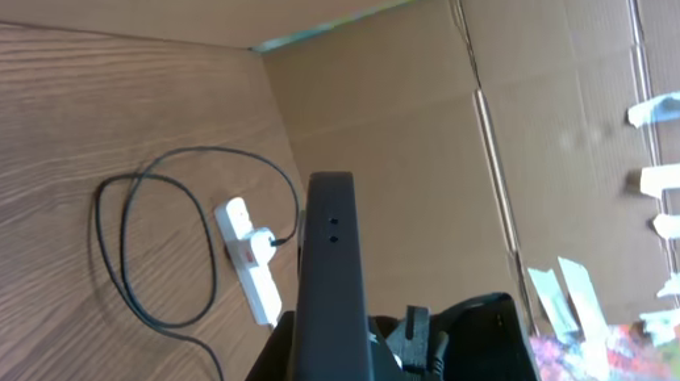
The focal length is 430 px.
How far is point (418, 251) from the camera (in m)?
1.022
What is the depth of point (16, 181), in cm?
36.4
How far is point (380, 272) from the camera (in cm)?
105.8
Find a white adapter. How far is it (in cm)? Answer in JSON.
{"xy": [247, 241], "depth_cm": 63.3}
